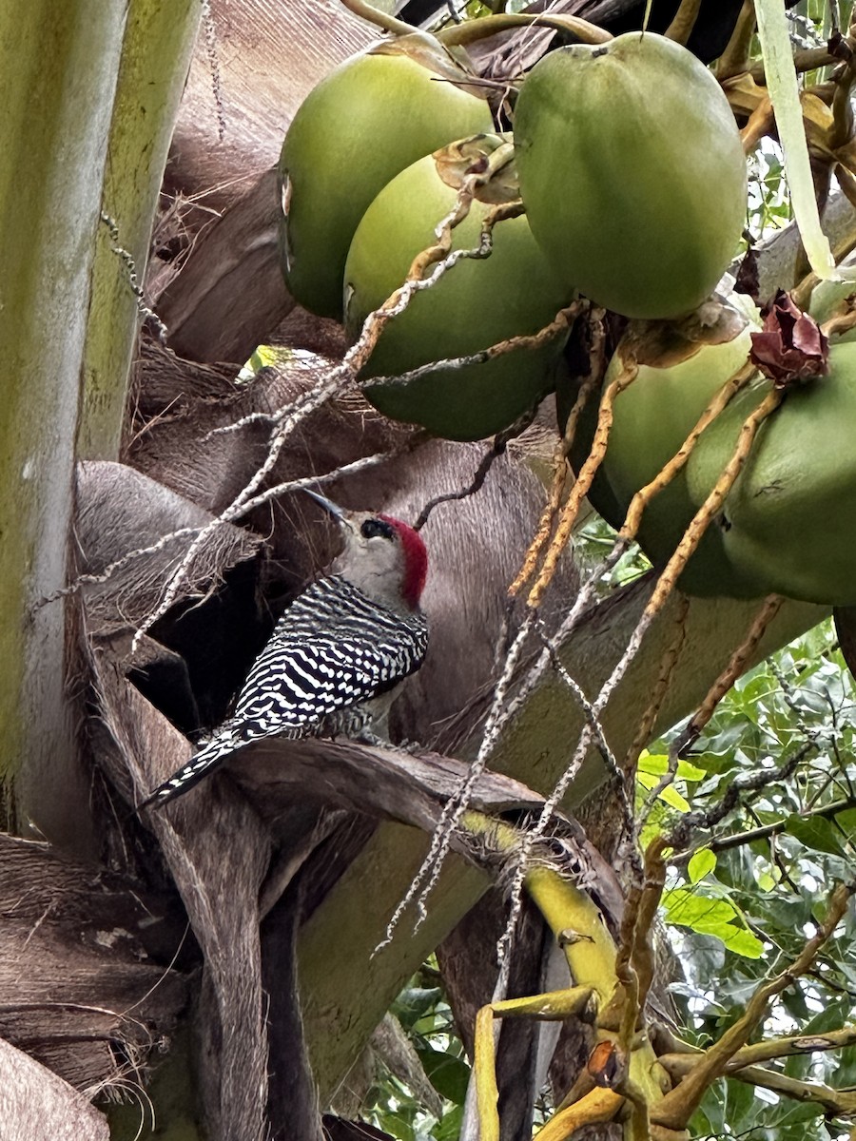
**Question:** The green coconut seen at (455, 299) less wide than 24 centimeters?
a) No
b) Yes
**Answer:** b) Yes

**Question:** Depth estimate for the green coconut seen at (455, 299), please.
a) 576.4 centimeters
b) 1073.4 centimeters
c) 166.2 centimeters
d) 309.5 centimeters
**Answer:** c) 166.2 centimeters

